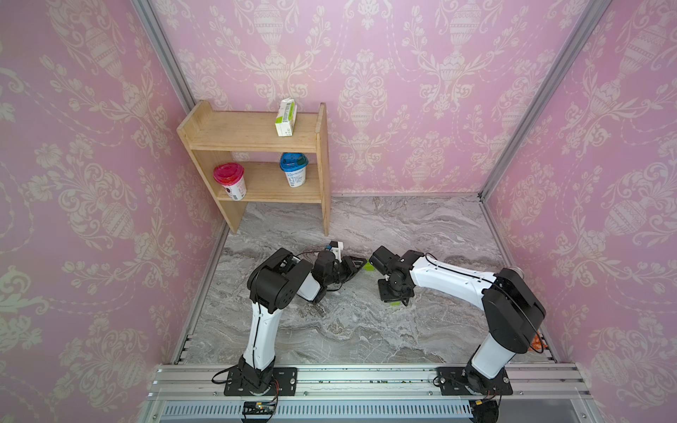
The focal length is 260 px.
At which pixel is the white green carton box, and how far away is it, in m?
(284, 121), 0.763 m
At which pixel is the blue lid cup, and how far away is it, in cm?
(293, 164), 88.9 cm
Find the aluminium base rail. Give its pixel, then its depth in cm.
(362, 393), 74.3 cm
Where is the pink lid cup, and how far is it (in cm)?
(230, 175), 84.2 cm
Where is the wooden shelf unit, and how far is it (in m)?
(241, 157), 1.106 m
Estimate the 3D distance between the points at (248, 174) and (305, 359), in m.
0.681
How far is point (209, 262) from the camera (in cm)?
106.5
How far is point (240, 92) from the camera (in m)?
0.901
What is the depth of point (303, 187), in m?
0.959
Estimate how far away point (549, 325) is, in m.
0.881
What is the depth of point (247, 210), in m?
1.175
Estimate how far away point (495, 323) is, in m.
0.471
